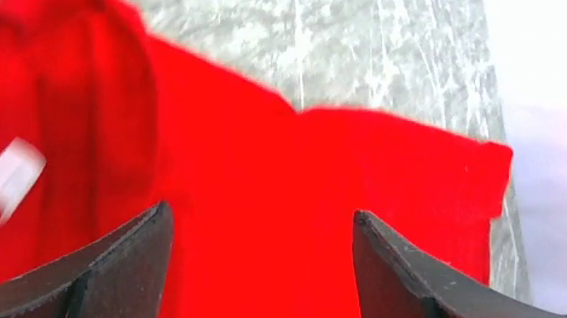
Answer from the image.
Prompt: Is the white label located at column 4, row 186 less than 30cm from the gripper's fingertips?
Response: yes

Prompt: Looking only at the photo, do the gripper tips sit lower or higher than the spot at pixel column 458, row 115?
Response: lower

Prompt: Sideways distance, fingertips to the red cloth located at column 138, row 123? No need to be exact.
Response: left by 0.07m

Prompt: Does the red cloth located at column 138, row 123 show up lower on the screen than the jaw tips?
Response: no

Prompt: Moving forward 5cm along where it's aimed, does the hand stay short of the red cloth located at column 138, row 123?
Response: yes

